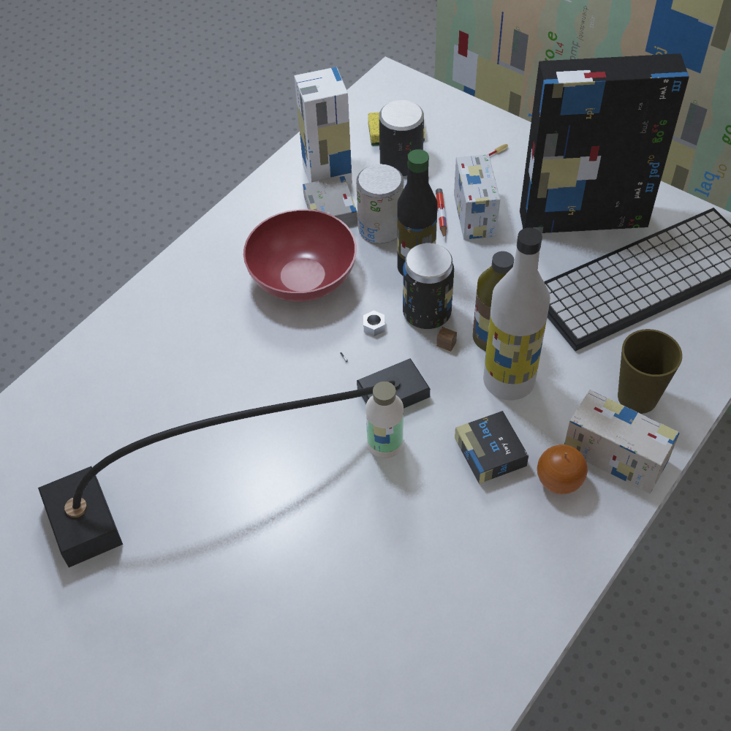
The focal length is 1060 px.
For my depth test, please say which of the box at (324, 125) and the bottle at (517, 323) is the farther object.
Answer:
the box
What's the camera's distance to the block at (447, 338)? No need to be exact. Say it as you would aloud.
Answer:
one hundred fifty-five centimetres
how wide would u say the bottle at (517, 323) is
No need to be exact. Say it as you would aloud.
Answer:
seven centimetres
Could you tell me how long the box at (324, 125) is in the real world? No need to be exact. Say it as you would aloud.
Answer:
eighteen centimetres
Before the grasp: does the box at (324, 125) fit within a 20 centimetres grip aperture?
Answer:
yes
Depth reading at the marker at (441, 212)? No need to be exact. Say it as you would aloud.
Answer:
one hundred seventy-three centimetres
